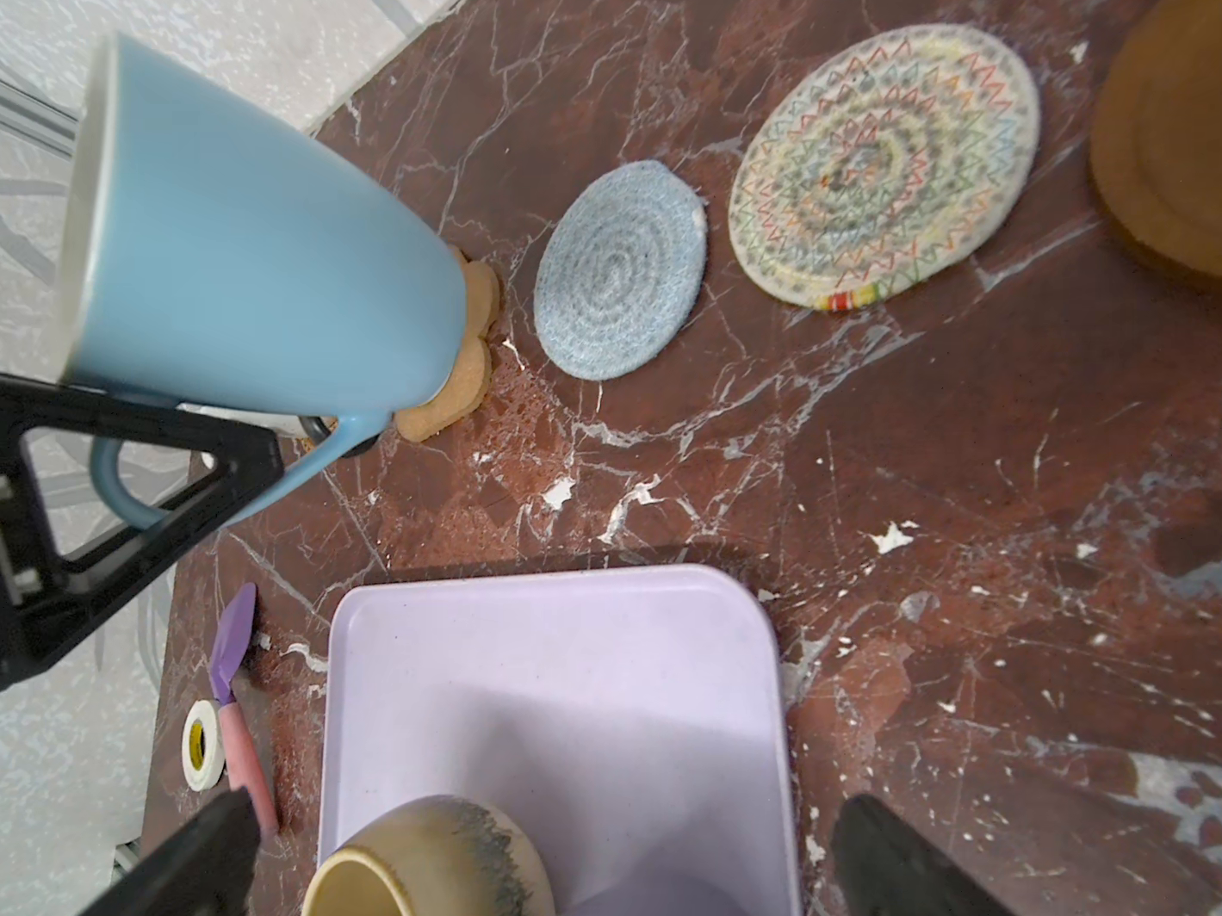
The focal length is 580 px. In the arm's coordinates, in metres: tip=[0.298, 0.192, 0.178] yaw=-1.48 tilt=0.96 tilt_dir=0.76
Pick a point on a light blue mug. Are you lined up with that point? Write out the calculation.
Light blue mug: pixel (250, 253)
Going straight down, the gripper lands at: (829, 710)
Gap right in the picture ≈ -0.068 m
Gap up in the picture ≈ 0.113 m
Picture right, in the arm's axes = (cos(yaw), sin(yaw)) = (cos(-1.48), sin(-1.48)) = (0.091, -0.996)
Picture up, in the arm's axes = (-sin(yaw), cos(yaw)) = (0.996, 0.091)
Move = gap right · picture right + gap up · picture up = -0.068 · (0.091, -0.996) + 0.113 · (0.996, 0.091) = (0.106, 0.078) m
Goal = tip + move = (0.298, 0.192) + (0.106, 0.078) = (0.404, 0.270) m
Length of the move = √(0.106² + 0.078²) = 0.132 m
Lined up (within 0.02 m)? 0.132 ≥ 0.02, so no
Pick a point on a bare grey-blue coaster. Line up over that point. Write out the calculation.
Bare grey-blue coaster: pixel (617, 269)
Going straight down, the gripper lands at: (829, 710)
Gap right in the picture ≈ -0.078 m
Gap up in the picture ≈ 0.199 m
Picture right, in the arm's axes = (cos(yaw), sin(yaw)) = (cos(-1.48), sin(-1.48)) = (0.091, -0.996)
Picture up, in the arm's axes = (-sin(yaw), cos(yaw)) = (0.996, 0.091)
Move = gap right · picture right + gap up · picture up = -0.078 · (0.091, -0.996) + 0.199 · (0.996, 0.091) = (0.191, 0.096) m
Goal = tip + move = (0.298, 0.192) + (0.191, 0.096) = (0.489, 0.288) m
Length of the move = √(0.191² + 0.096²) = 0.214 m
Lined up before moving (within 0.02 m)? 0.214 ≥ 0.02, so no
